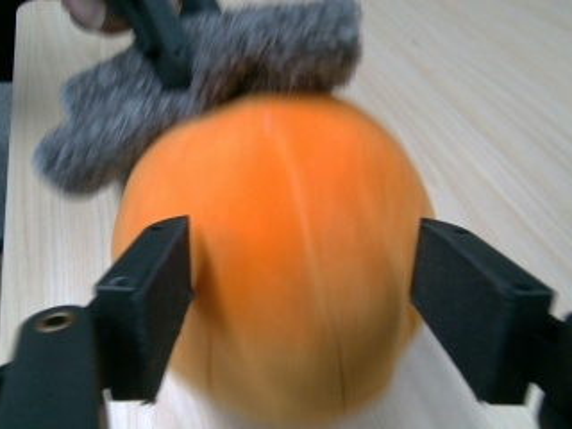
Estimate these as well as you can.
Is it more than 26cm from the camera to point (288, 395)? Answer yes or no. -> no
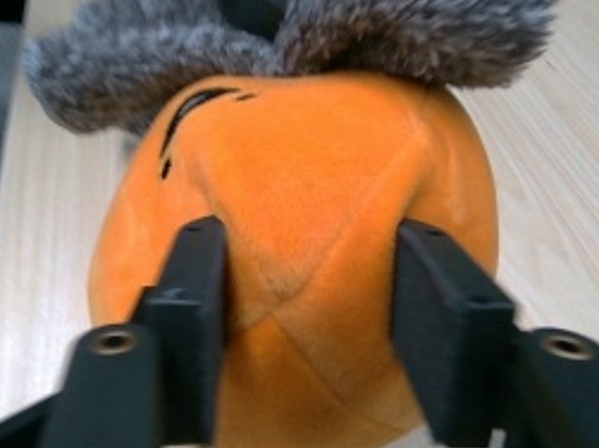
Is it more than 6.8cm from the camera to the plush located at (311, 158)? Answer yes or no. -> yes
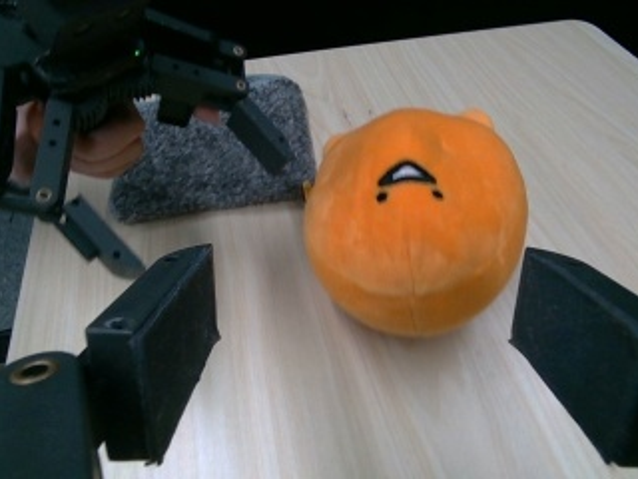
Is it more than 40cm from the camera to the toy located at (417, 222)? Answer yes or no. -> no
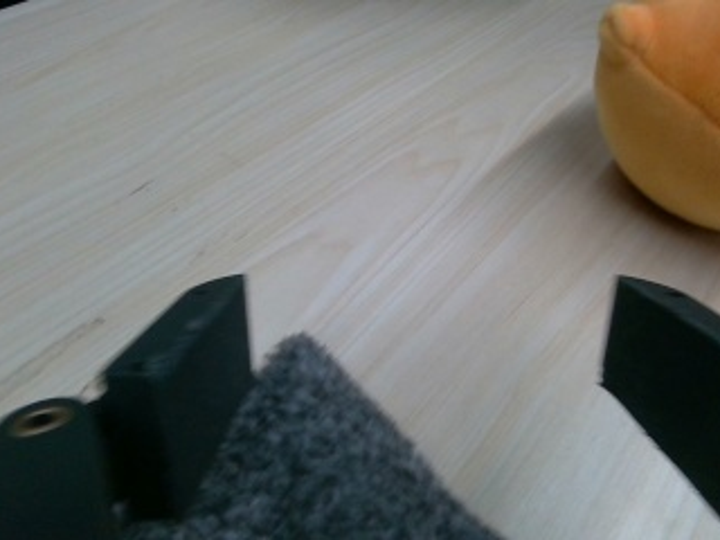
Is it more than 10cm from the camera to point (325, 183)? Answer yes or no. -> yes
